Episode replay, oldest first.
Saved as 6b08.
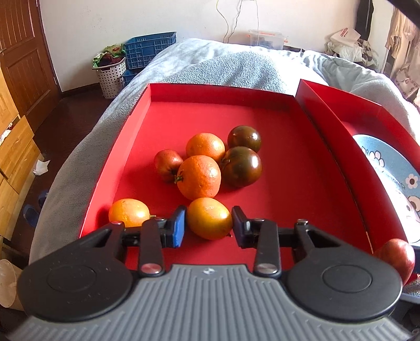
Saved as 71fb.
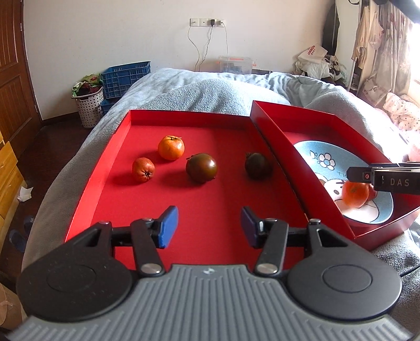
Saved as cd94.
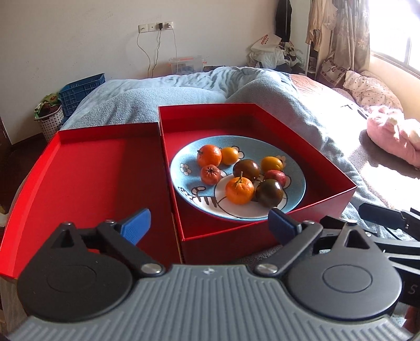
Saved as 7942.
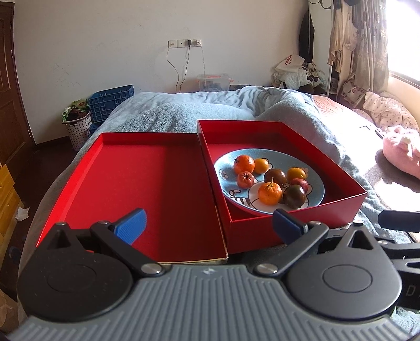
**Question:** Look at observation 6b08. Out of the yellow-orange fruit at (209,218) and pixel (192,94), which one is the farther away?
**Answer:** Pixel (192,94)

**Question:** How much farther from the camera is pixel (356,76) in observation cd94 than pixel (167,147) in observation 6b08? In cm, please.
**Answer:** 115.4cm

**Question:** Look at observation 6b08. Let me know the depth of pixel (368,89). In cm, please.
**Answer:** 32.4cm

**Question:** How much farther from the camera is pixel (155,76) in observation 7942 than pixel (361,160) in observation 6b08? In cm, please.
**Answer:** 171.6cm

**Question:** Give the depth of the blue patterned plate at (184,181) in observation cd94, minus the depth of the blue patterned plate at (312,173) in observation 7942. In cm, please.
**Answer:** -5.9cm

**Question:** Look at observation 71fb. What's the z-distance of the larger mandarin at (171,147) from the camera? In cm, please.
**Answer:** 27.5cm

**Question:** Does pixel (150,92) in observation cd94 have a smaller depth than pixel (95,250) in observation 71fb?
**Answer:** Nope

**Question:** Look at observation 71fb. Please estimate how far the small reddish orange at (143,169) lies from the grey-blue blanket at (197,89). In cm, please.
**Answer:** 26.3cm

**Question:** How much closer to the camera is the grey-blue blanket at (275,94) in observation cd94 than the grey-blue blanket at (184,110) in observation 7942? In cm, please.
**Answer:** 7.8cm

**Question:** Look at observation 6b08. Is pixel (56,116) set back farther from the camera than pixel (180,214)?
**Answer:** Yep

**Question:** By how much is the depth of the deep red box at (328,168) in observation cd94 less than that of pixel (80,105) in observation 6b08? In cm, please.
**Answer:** 136.3cm

